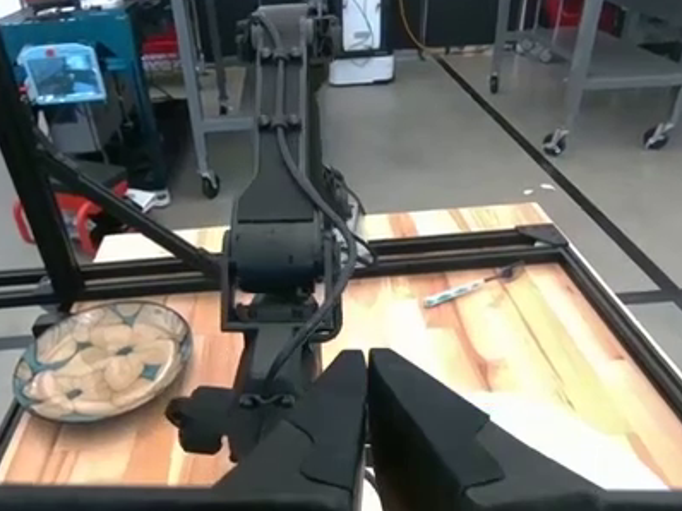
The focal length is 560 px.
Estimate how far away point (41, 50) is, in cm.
225.4
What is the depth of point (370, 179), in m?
2.927
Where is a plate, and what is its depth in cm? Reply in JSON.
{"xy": [107, 359], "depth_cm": 71.6}
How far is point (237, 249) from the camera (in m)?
0.383
